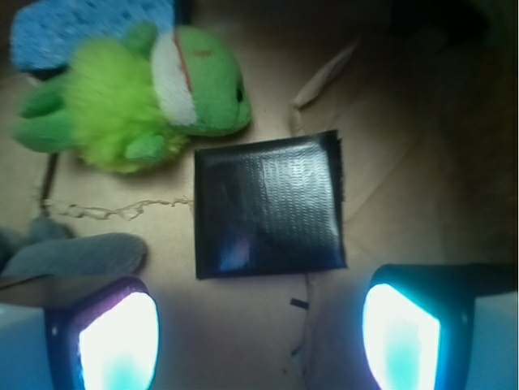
Verify: width of the black box at column 268, row 203 > 0.025 m? Write 1 for yes and 0 for no.

1

Measure the straight-line distance from the green frog plush at column 138, row 97 to the black box at column 268, row 203.

0.052 m

How far away from the viewer does the green frog plush at column 138, row 97 sit?

0.081 m

